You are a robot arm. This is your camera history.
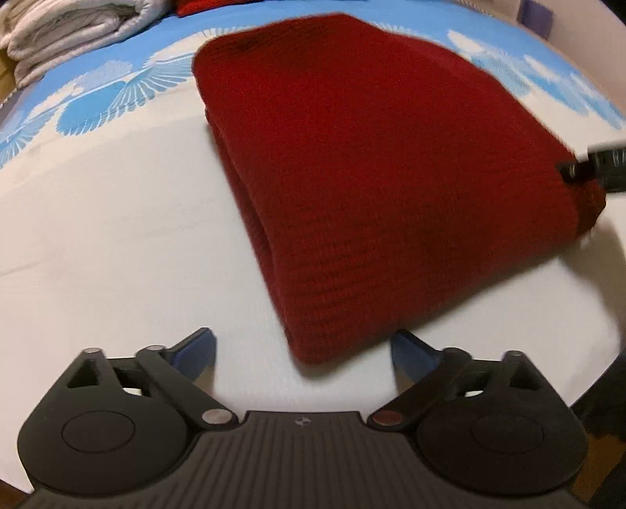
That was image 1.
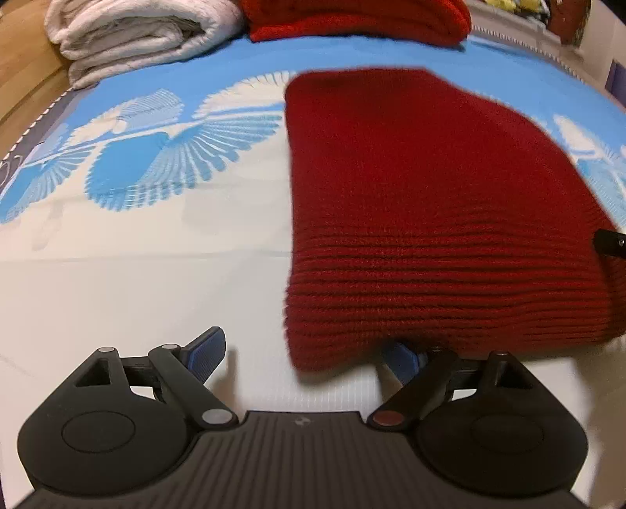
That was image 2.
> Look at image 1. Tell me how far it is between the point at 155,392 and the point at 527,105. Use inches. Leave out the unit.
22.5
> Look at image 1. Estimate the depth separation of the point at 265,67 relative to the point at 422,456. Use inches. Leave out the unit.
5.2
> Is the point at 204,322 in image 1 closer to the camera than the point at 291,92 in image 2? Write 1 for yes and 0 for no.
1
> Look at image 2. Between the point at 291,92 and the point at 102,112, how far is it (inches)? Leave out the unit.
18.7
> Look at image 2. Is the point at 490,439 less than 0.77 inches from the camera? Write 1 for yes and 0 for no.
0
